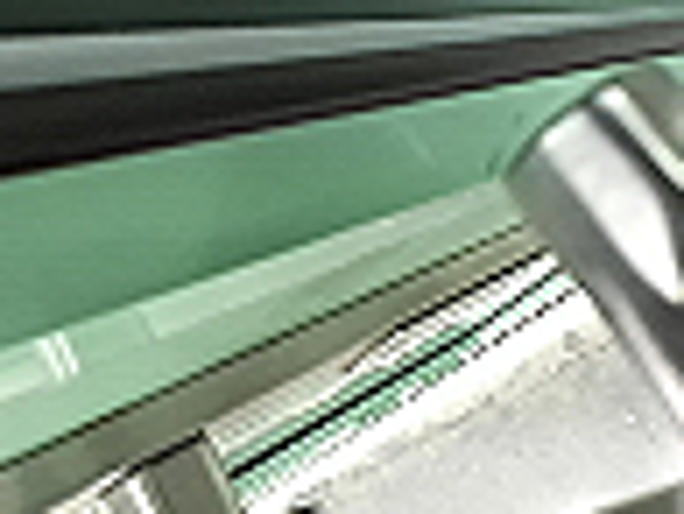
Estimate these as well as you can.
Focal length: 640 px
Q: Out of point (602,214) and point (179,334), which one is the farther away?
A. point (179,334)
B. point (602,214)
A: A
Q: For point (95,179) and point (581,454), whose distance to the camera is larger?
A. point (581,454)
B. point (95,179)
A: A
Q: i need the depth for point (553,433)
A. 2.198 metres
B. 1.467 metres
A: B
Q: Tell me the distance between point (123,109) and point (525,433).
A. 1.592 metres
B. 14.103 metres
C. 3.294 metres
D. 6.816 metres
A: A
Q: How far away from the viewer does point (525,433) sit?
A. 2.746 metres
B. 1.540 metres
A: B
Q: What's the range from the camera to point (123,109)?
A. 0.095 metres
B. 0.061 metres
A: A
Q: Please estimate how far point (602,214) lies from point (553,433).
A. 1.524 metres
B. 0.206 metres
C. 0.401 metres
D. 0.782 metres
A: A
